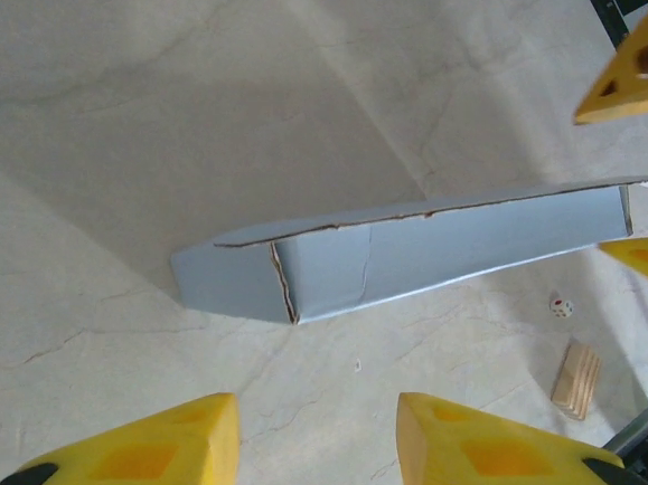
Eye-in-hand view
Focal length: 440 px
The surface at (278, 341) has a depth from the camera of twenty-six centimetres.
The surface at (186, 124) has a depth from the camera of twenty-five centimetres.
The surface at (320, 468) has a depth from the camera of twenty-six centimetres.
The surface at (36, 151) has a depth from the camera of twenty-one centimetres.
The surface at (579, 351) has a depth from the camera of thirty-nine centimetres.
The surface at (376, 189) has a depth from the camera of thirty-two centimetres.
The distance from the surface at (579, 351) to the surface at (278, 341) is twenty-nine centimetres.
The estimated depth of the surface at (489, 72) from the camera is forty centimetres.
